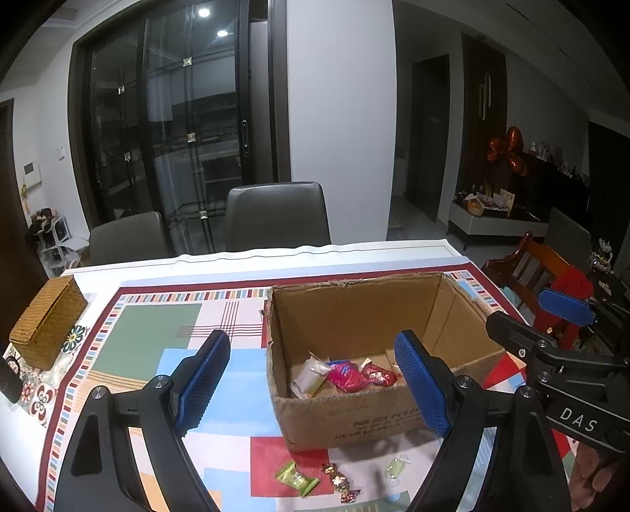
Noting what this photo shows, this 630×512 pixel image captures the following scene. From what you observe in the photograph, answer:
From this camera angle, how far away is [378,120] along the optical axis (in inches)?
43.78

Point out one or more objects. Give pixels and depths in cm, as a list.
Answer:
- cardboard box (394, 417): 19.4 cm
- tablecloth (158, 322): 41.8 cm

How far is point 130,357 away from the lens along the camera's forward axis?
13.23 inches

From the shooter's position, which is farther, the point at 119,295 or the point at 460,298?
the point at 119,295

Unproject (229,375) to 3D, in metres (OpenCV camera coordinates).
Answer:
(-0.127, 0.165, 0.331)

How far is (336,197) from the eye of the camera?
1352 millimetres

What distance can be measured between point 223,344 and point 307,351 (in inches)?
9.66

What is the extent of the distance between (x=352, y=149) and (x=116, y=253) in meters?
1.23

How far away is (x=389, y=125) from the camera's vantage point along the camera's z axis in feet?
3.71

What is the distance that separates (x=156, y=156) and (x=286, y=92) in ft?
2.94

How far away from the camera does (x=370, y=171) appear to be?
50.46 inches

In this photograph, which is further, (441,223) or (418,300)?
(441,223)

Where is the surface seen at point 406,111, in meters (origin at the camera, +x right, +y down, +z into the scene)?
(1.362, -2.246, 2.764)

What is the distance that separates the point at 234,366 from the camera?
1.133ft

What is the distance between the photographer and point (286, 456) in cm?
22.9

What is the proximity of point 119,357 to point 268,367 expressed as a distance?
1.241 feet

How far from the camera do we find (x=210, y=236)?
154.8 cm

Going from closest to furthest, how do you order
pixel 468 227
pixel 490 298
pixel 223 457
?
pixel 223 457 < pixel 490 298 < pixel 468 227
